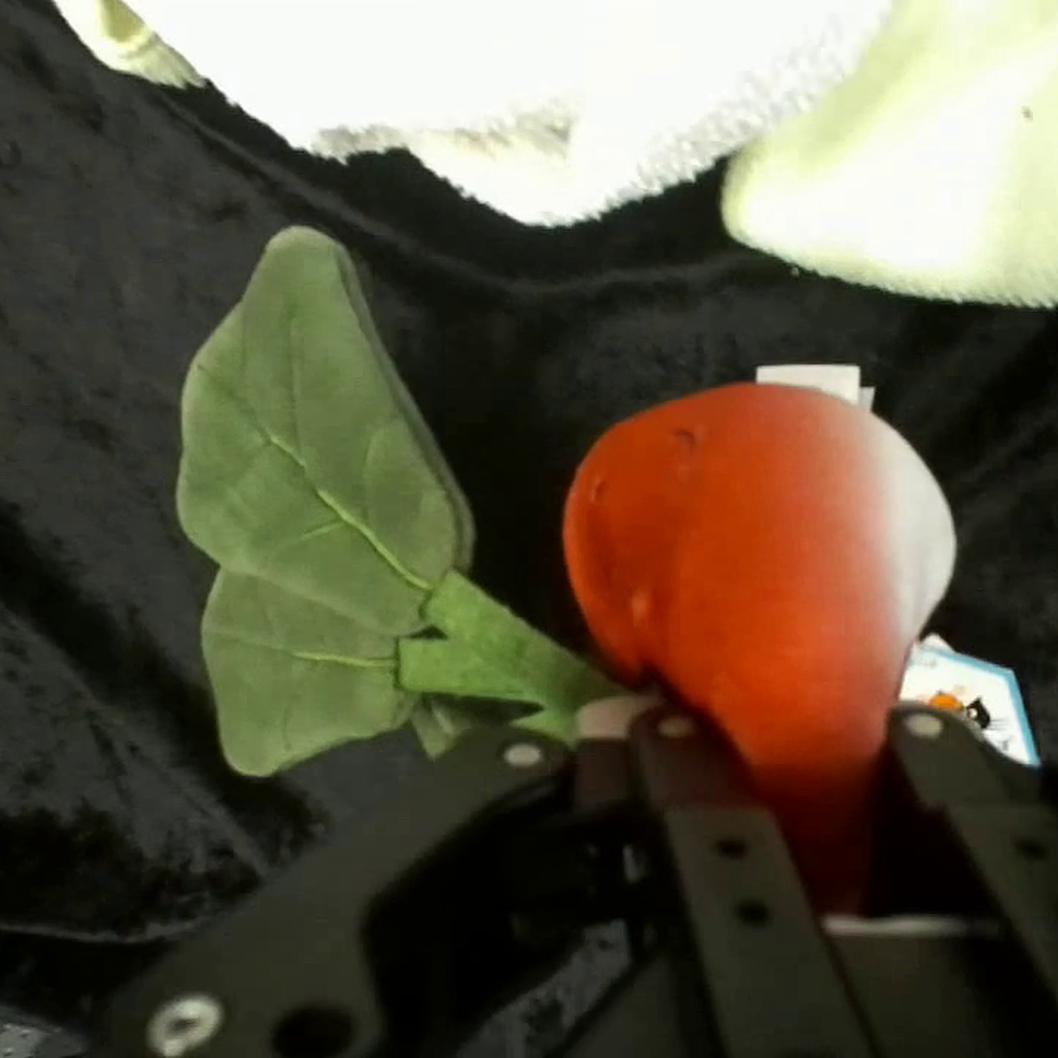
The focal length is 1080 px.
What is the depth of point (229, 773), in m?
0.325
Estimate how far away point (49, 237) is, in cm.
28.6
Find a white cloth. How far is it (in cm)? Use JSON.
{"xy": [947, 188], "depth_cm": 20.5}
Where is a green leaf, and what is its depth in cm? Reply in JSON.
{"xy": [326, 519], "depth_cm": 19.8}
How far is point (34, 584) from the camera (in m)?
0.325
